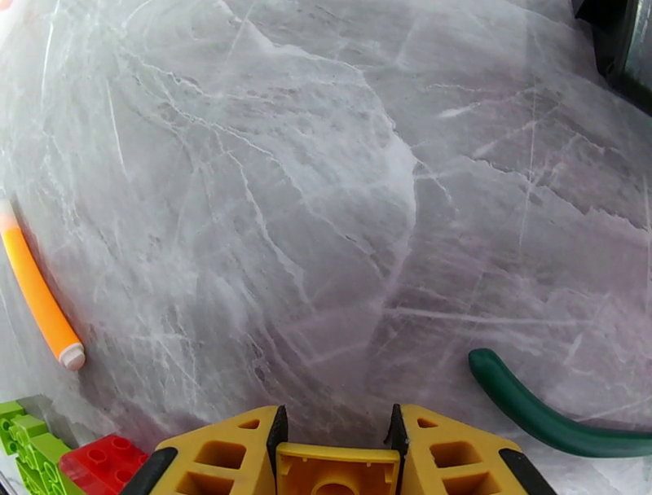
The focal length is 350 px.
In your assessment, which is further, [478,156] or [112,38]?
[112,38]

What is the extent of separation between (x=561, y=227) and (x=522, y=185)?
19 millimetres

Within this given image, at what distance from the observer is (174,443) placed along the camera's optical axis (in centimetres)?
6.4

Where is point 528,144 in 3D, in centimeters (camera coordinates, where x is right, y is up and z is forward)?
(6.2, 3.4, 9.3)

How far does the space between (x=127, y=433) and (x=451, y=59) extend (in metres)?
0.20

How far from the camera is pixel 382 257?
9.9 cm

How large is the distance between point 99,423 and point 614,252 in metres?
0.22

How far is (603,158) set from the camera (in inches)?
3.42

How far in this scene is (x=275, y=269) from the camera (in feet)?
0.34

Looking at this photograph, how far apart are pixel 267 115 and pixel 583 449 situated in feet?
0.52

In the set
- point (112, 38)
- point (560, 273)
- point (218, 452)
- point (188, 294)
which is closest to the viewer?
point (218, 452)

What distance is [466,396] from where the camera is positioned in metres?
0.09

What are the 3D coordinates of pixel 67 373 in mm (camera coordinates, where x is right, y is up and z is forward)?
(-133, -62, 121)

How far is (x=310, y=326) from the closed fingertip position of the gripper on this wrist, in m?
0.03

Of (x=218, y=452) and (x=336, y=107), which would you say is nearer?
(x=218, y=452)

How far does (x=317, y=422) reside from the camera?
0.323 feet

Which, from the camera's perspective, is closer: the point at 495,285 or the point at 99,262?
the point at 495,285

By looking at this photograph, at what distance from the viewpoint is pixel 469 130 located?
0.10 meters

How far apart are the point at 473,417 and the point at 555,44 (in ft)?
0.46

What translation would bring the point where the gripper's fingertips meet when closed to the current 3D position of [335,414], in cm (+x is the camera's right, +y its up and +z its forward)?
(-0.2, -0.2, 0.8)

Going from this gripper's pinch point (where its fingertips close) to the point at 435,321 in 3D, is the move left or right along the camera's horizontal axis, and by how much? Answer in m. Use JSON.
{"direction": "right", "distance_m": 0.027}

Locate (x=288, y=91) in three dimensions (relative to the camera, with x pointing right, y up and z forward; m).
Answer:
(-0.015, 0.054, 0.108)

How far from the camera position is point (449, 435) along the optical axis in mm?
70

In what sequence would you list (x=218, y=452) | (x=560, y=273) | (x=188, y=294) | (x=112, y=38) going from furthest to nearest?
(x=112, y=38) > (x=188, y=294) > (x=560, y=273) > (x=218, y=452)

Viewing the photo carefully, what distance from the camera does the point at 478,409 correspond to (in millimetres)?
90

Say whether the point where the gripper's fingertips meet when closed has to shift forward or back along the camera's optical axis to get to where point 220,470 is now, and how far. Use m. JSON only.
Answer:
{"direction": "back", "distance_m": 0.034}

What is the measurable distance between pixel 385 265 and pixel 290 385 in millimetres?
47
